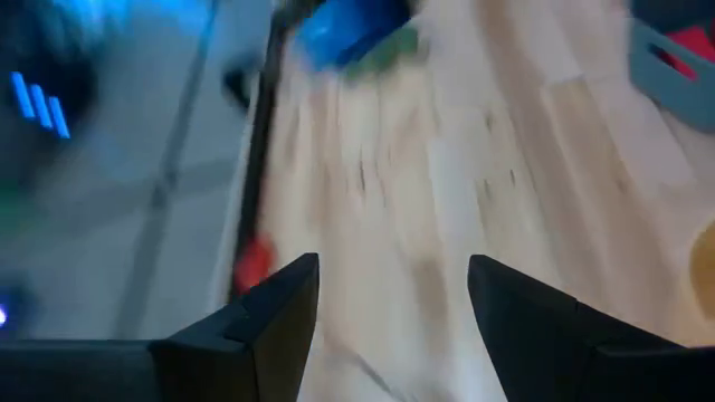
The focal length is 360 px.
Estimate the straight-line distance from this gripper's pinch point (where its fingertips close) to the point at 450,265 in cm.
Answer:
24.1

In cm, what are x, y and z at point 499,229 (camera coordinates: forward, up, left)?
(33.5, -2.3, -12.9)

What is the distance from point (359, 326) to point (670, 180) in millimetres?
299

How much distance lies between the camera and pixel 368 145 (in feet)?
1.445

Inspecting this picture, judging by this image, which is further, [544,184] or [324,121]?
[324,121]

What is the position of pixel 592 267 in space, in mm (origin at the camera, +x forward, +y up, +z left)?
(293, -52, -189)

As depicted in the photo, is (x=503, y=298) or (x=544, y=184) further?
(x=544, y=184)

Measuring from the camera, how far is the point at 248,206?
45.4 centimetres

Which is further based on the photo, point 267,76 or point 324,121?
point 267,76

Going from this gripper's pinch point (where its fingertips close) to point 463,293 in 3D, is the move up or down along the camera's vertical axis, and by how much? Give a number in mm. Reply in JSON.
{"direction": "down", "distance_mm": 60}

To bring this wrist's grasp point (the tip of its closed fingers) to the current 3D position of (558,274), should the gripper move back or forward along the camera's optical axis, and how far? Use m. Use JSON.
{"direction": "forward", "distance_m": 0.190}

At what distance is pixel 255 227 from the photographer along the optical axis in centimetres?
44.4

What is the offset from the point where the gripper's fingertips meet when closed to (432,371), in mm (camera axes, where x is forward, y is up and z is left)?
(190, -120, -50)

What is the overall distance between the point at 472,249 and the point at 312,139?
0.256m

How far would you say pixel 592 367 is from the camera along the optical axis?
5.5 centimetres

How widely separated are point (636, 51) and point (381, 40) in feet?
0.956

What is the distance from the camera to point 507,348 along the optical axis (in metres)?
0.081

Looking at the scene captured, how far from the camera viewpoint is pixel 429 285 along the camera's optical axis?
33.4 cm

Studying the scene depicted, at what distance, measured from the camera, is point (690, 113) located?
1.020ft

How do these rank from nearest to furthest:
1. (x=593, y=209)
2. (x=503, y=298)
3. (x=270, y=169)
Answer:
(x=503, y=298) < (x=593, y=209) < (x=270, y=169)

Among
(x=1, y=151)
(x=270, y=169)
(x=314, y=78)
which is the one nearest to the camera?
(x=270, y=169)

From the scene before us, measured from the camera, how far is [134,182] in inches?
79.50

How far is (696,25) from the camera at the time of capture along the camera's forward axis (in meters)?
0.316

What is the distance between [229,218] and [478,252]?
0.297 meters

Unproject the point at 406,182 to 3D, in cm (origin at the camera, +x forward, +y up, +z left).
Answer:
(39.6, 2.4, -4.9)

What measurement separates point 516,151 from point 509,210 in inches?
2.65

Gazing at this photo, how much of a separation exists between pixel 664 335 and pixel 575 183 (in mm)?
136
